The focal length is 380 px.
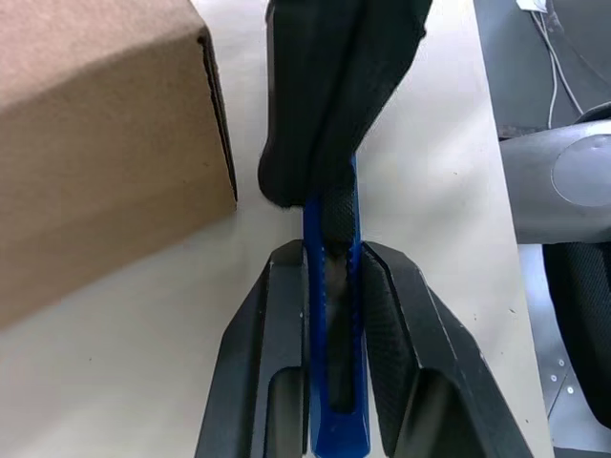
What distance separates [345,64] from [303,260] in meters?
0.041

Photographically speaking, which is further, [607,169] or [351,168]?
[607,169]

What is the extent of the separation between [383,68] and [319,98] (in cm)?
1.3

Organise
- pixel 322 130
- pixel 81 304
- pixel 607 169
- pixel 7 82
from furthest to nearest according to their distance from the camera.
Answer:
pixel 607 169, pixel 81 304, pixel 322 130, pixel 7 82

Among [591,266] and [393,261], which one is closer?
[393,261]

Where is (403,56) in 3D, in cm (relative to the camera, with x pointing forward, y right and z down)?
(6.7, 1.8, -3.1)

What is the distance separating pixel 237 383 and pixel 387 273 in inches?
1.45

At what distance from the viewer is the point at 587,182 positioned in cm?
26.0

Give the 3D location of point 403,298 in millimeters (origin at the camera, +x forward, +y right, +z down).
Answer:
(69, 18, 12)

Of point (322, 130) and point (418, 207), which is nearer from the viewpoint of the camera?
point (322, 130)

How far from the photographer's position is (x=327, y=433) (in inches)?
3.35

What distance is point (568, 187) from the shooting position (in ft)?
0.875

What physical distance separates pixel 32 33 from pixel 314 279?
0.069 meters

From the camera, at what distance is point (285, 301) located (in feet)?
0.227

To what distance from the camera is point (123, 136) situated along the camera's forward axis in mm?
60

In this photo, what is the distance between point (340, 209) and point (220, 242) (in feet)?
0.142

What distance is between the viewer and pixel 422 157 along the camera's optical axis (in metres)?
0.141

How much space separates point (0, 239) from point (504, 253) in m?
0.139

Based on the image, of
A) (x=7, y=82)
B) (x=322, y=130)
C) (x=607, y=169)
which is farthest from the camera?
(x=607, y=169)

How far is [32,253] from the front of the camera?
2.97 inches

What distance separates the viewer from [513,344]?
12.0cm

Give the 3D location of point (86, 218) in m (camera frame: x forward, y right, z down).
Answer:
(0.074, -0.044, -0.002)

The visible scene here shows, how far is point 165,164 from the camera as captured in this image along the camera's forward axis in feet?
0.236
